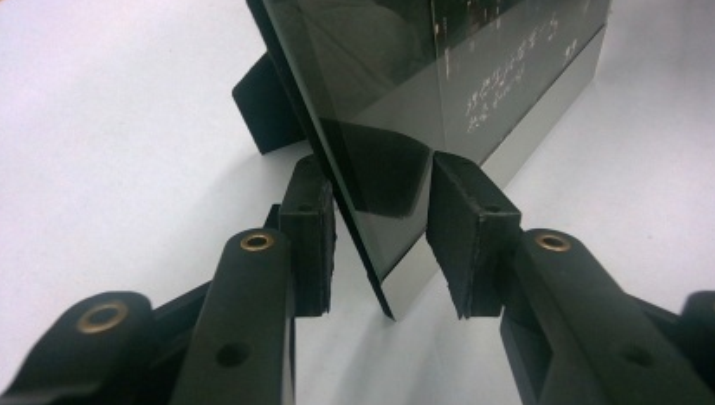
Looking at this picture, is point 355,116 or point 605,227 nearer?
point 355,116

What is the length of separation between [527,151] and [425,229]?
0.08 metres

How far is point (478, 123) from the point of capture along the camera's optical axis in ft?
0.39

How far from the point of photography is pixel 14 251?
158 mm

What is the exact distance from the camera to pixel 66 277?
150 millimetres

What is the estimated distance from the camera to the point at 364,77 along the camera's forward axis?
78 millimetres

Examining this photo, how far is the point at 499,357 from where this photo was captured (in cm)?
12.5

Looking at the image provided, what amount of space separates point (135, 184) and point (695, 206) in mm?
239

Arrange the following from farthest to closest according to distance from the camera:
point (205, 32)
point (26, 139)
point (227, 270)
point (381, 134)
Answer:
point (205, 32) → point (26, 139) → point (381, 134) → point (227, 270)

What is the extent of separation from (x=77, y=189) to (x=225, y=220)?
7.7 centimetres

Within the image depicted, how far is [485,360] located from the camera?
125 millimetres

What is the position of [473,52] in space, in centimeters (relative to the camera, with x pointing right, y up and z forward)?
(3.1, 4.0, 10.0)

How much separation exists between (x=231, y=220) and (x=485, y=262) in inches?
4.50

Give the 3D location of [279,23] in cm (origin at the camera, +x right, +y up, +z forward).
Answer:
(-1.3, 3.1, 6.4)

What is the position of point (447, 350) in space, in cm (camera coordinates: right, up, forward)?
(3.1, -5.0, 12.7)

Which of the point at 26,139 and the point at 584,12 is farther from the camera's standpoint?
the point at 26,139

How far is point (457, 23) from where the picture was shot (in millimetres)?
92

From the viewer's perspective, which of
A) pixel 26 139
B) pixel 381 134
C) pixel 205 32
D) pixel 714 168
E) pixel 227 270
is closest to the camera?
pixel 227 270

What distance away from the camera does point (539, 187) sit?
0.520ft

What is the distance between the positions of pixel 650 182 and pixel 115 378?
0.19 metres

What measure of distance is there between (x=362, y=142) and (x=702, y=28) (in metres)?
0.24

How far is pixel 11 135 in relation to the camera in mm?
195
